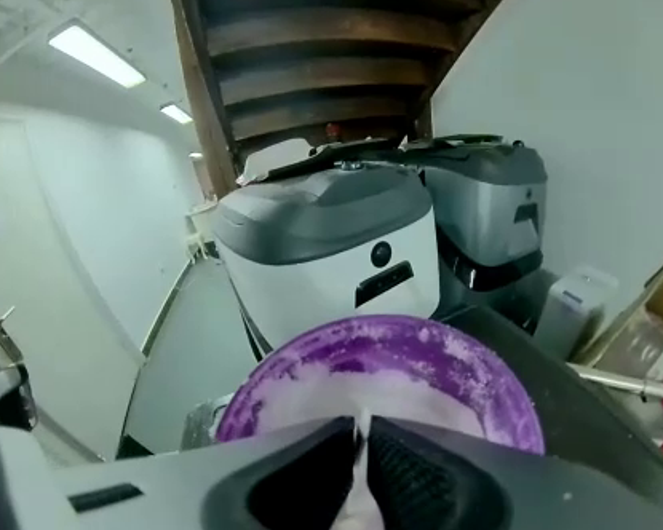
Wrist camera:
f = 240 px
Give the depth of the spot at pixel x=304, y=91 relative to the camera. about 1.140 m
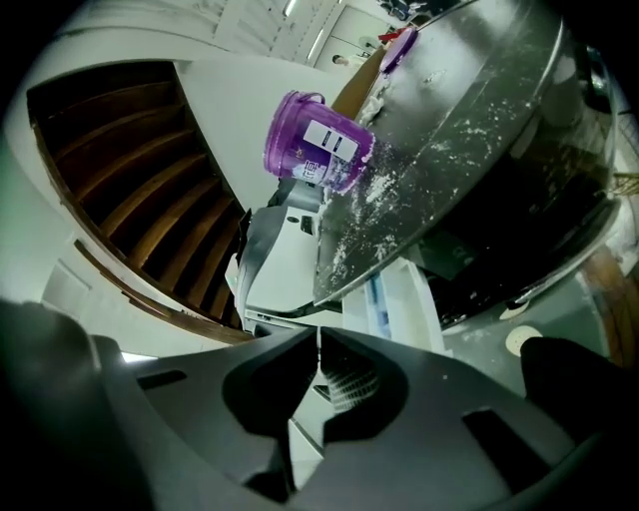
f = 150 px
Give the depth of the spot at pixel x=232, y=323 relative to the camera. about 1.330 m
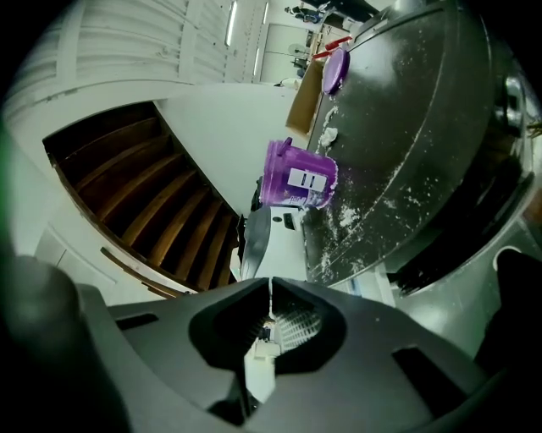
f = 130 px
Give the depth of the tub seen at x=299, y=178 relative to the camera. about 0.256 m
